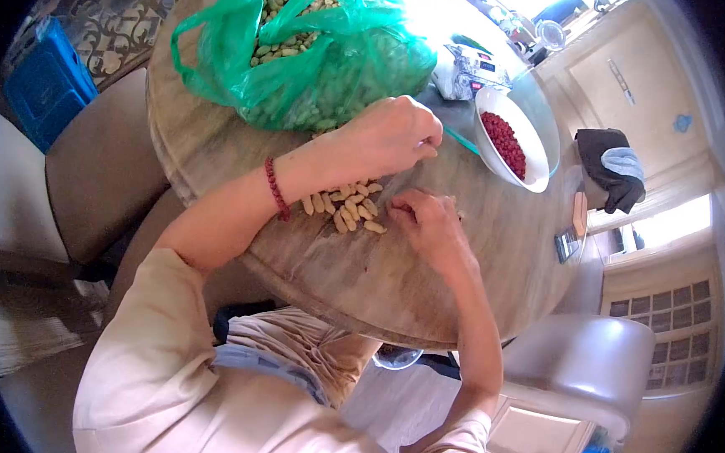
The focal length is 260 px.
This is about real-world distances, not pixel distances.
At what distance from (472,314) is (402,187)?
0.193m

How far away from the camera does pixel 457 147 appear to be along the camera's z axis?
0.426 m

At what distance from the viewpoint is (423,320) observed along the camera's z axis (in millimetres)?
324

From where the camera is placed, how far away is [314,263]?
0.288 metres

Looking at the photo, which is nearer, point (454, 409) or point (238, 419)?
point (238, 419)

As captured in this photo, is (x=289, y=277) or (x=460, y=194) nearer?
(x=289, y=277)

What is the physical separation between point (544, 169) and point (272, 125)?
18.30 inches

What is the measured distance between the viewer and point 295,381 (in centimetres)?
32.5

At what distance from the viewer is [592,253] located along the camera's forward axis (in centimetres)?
191.0

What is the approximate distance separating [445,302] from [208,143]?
14.86 inches

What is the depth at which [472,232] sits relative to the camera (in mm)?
391

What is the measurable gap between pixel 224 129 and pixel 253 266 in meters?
0.177

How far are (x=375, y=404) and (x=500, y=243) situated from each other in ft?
3.241

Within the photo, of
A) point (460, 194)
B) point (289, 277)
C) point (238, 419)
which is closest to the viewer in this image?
point (238, 419)

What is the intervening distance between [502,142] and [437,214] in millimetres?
252

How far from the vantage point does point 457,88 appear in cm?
39.6

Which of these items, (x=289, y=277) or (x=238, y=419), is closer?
(x=238, y=419)

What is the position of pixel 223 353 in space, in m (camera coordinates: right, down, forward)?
(-0.212, 0.195, 0.317)

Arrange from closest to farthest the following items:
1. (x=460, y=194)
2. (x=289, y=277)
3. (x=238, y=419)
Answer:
(x=238, y=419) → (x=289, y=277) → (x=460, y=194)

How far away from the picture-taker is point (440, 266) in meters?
0.270

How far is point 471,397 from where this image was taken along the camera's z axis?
0.286m

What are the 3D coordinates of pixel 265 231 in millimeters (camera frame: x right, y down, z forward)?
(-110, 6, 279)

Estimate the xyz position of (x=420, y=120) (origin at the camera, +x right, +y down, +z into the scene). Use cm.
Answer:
(5.0, -9.2, 20.5)
